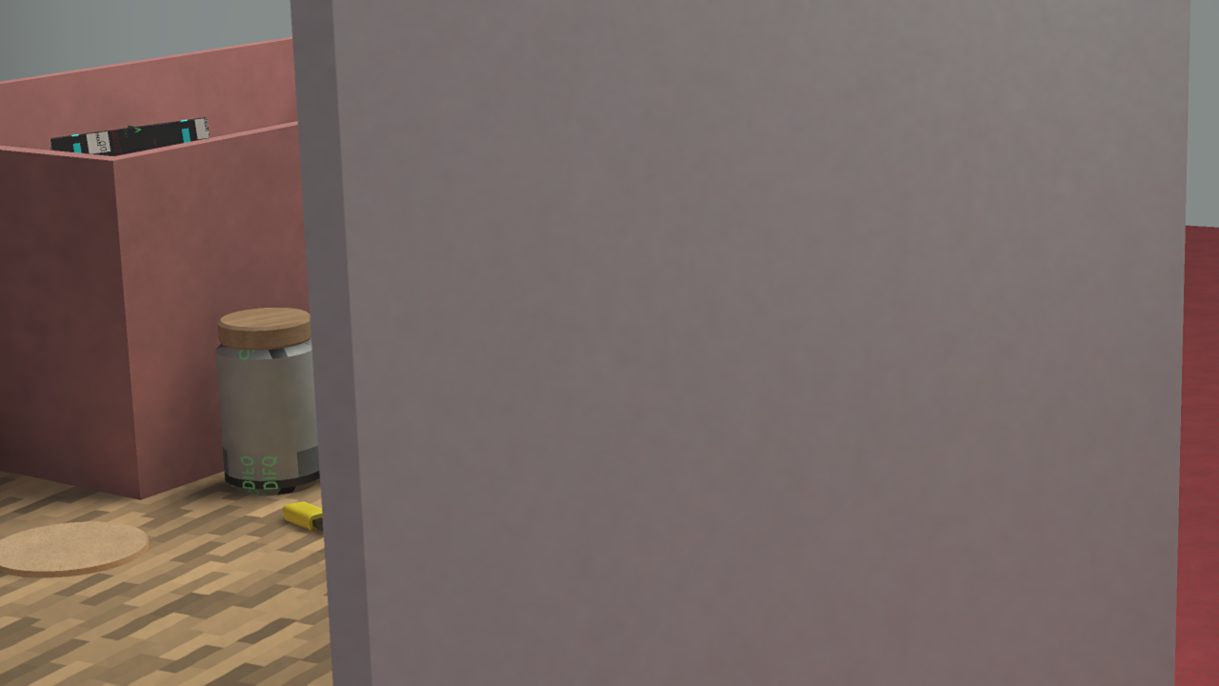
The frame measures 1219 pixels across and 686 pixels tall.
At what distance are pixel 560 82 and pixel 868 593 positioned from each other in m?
0.510

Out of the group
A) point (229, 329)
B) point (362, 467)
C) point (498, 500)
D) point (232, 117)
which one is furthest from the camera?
point (232, 117)

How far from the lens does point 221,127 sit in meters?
2.103

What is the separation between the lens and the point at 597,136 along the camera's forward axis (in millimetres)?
1133

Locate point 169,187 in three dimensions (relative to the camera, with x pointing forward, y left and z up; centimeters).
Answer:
(153.4, 28.1, 9.9)

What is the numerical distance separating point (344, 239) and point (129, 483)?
0.637m

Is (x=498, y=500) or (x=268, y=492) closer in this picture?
(x=498, y=500)

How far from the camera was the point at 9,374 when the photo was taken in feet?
5.237

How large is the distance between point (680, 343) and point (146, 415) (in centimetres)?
45.8

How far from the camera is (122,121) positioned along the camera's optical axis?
2010 mm

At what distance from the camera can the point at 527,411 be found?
1.095 metres

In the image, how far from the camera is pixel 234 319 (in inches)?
60.67

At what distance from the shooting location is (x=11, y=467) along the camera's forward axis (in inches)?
63.59

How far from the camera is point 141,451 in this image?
1540mm

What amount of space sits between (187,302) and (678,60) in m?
0.486

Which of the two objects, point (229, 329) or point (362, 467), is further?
point (229, 329)

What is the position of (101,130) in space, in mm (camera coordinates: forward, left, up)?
(1992, 421, 176)
